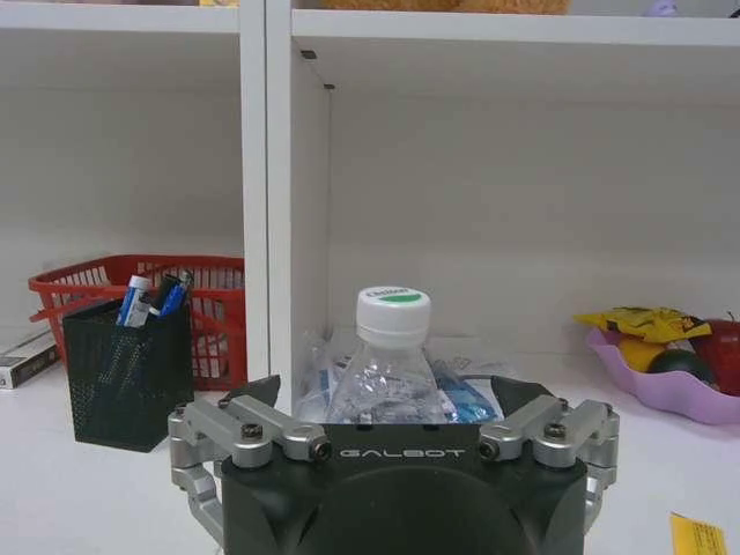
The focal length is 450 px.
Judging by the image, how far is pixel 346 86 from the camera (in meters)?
0.508

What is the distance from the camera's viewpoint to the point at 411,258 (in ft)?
2.002

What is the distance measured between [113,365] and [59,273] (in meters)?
0.217

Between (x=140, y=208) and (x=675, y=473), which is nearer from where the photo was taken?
(x=675, y=473)

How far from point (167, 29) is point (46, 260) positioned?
1.484 feet

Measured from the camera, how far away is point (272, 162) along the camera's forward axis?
0.352 metres

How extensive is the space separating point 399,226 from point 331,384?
257 mm

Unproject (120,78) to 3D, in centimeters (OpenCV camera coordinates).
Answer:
(-27.0, -22.4, 49.5)

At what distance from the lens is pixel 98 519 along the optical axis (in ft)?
0.980

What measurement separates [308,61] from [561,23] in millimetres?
208

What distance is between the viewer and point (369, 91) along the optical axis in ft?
1.764

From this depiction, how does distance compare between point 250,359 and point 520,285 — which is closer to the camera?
point 250,359

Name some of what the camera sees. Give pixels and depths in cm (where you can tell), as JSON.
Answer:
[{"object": "red basket", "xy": [214, 303], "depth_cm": 44.8}, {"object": "black mesh cup", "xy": [125, 372]}]

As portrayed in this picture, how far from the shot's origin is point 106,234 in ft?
2.032

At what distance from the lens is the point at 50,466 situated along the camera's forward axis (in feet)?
1.153

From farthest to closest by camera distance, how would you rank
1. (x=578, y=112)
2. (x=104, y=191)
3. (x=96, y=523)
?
1. (x=104, y=191)
2. (x=578, y=112)
3. (x=96, y=523)

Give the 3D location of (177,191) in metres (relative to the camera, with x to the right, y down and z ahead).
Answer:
(-0.251, -0.119, 0.602)

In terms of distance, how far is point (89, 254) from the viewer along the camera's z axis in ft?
2.057
